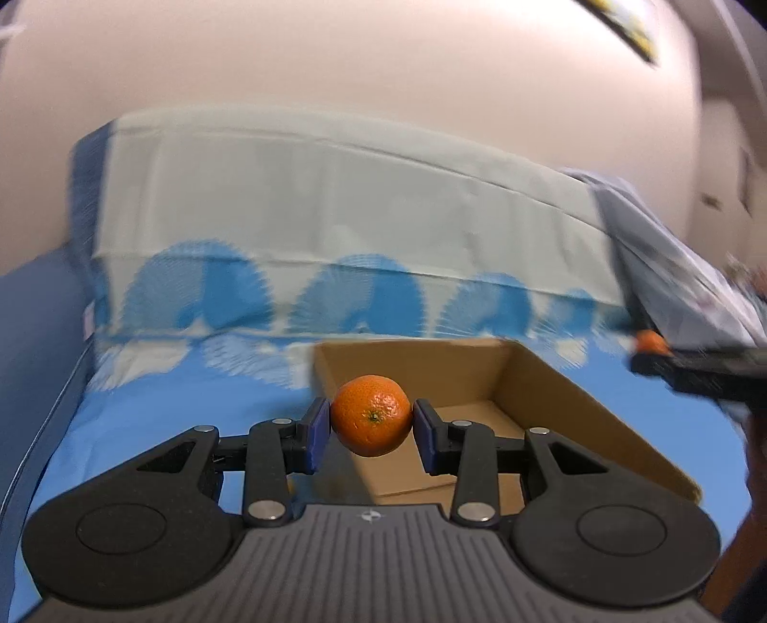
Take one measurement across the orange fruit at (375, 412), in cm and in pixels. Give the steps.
Physical size ≈ 3.3 cm
Edges: (336, 433), (407, 397)
Size in the image = √((407 - 336)² + (433 - 397)²) = 80 px
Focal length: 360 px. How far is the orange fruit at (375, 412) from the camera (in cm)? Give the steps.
Depth = focal length · physical size / size in the image = 360 · 3.3 / 80 = 14.8 cm
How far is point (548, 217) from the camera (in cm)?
78.7
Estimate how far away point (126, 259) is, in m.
0.480
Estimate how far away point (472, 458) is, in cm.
8.1
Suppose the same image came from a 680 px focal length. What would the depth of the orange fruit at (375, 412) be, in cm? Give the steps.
Depth = focal length · physical size / size in the image = 680 · 3.3 / 80 = 28.1 cm
